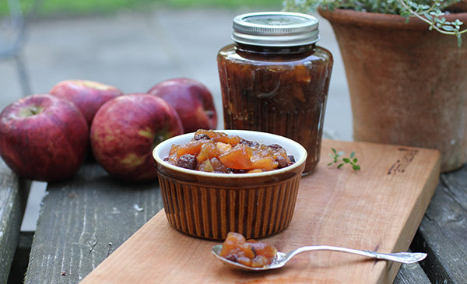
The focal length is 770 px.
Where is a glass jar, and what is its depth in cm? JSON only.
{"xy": [276, 78], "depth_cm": 63.1}
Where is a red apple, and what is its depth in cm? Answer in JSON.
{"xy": [132, 134], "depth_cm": 67.7}
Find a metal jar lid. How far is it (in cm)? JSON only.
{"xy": [275, 29], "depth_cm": 61.8}
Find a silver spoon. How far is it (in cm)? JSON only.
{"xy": [287, 257], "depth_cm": 52.7}
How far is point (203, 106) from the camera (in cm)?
76.9
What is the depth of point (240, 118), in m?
0.665
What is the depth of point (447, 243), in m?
0.606
